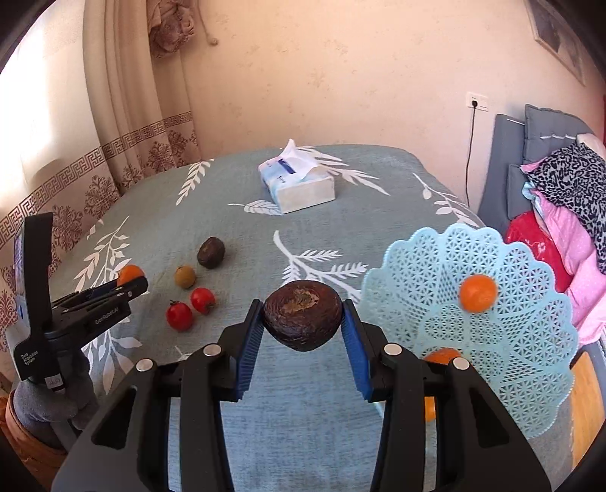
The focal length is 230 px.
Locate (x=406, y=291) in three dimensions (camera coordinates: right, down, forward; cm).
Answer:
(9.9, 4.0, 20.0)

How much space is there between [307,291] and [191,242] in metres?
0.269

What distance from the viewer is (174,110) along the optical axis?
2.770 feet

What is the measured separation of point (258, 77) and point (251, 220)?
0.917 m

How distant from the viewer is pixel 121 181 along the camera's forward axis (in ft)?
1.756

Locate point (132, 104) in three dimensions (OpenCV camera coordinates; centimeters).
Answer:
(-57.8, -49.9, 53.0)

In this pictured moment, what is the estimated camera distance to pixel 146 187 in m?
0.505

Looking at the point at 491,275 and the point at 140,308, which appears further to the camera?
the point at 140,308

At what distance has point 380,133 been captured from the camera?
40.22 inches

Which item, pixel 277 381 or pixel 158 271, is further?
pixel 158 271

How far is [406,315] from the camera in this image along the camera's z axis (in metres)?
0.193

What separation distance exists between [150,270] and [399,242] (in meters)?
0.318

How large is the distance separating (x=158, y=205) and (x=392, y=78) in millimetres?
1123

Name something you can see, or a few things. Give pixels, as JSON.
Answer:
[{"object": "light-blue lattice basket", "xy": [492, 340]}, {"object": "cable", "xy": [471, 139]}]

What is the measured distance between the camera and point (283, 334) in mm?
104

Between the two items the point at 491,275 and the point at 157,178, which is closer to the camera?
the point at 491,275

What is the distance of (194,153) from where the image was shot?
3.287 ft

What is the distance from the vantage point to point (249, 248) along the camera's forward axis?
0.977 ft
